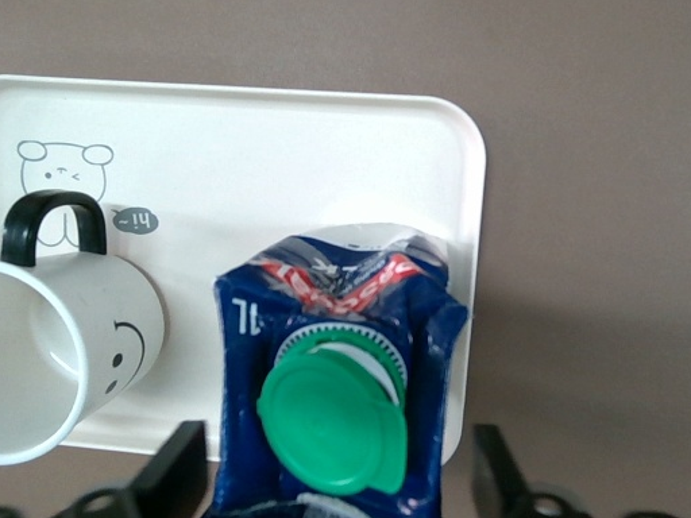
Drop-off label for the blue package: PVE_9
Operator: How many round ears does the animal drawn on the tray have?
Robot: The drawn animal has two round ears.
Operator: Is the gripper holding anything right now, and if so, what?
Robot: Nothing, its jaws are open
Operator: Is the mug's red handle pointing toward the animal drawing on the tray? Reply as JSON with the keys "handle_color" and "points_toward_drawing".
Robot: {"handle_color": "black, not red", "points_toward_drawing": true}
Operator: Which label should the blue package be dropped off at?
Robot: PVE_9
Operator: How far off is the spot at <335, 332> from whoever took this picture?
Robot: 112 mm.
